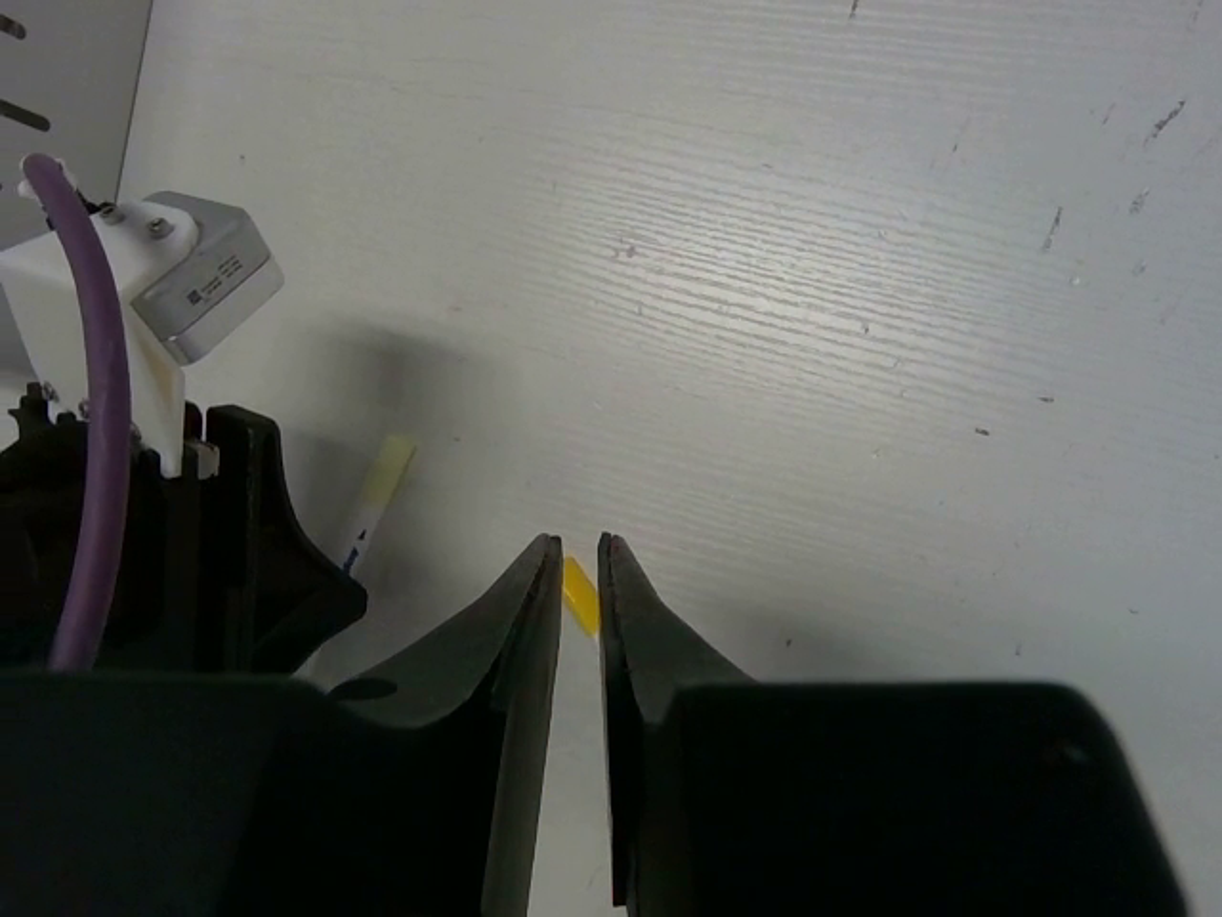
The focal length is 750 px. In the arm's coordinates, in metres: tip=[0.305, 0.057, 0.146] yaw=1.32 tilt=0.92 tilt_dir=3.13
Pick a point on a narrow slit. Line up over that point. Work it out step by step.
Narrow slit: pixel (41, 123)
Going straight down, the gripper lands at: (702, 513)
Gap right in the picture ≈ -0.277 m
Gap up in the picture ≈ 0.161 m
Picture right, in the arm's axes = (cos(yaw), sin(yaw)) = (cos(1.32), sin(1.32)) = (0.248, 0.969)
Picture up, in the arm's axes = (-sin(yaw), cos(yaw)) = (-0.969, 0.248)
Move = gap right × picture right + gap up × picture up = -0.277 × (0.248, 0.969) + 0.161 × (-0.969, 0.248) = (-0.225, -0.228) m
Goal = tip + move = (0.305, 0.057) + (-0.225, -0.228) = (0.080, -0.171) m
Length of the move = √((-0.225)² + (-0.228)²) = 0.320 m
Lined up to begin with (within 0.02 m)? 0.320 ≥ 0.02, so no
